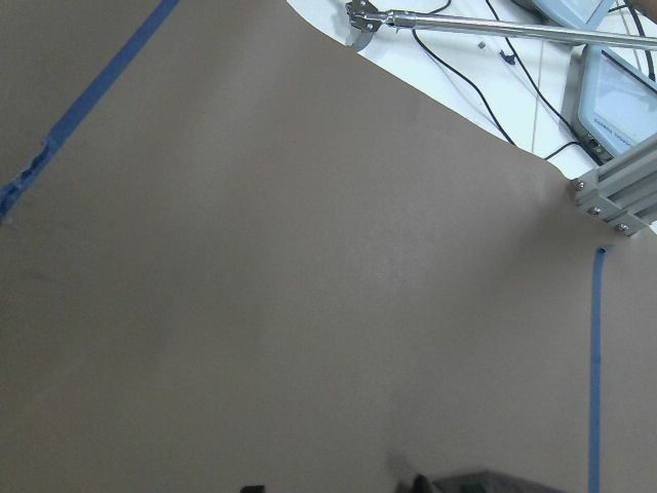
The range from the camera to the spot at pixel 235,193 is 28.7 cm.
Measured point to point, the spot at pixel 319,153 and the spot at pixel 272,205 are 5.4 cm apart.
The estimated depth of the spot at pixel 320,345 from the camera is 27.6 cm.
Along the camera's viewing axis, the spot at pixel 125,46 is 29.0 cm out.
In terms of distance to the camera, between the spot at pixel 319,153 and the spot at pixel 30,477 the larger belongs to the spot at pixel 319,153.
